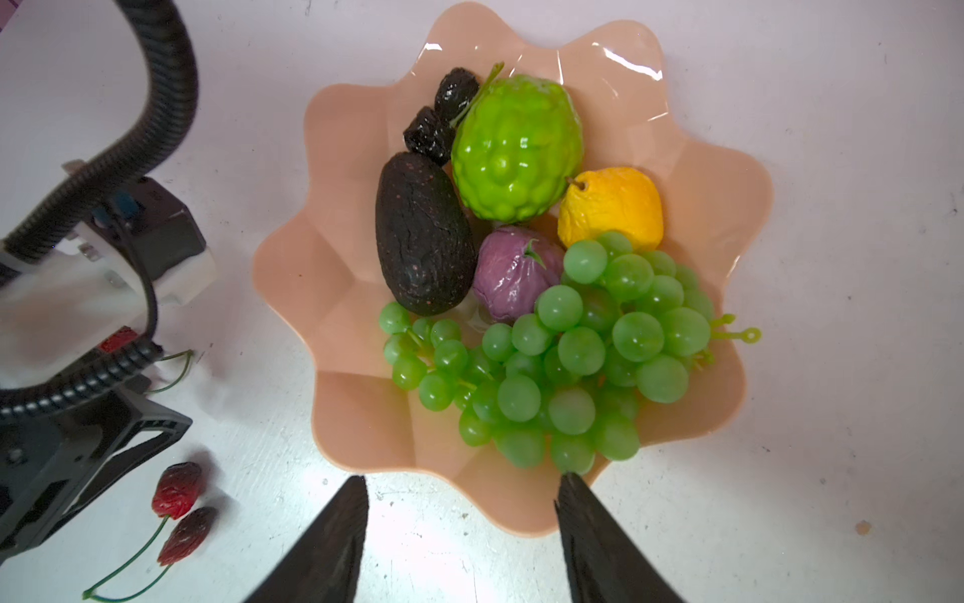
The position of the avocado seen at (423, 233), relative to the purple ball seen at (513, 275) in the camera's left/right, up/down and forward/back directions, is 4.7 cm left, 2.1 cm up and 0.4 cm forward.
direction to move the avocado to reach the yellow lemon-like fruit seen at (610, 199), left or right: right
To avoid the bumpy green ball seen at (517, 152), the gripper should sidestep left.
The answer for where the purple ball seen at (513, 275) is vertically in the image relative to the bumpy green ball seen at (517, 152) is down.
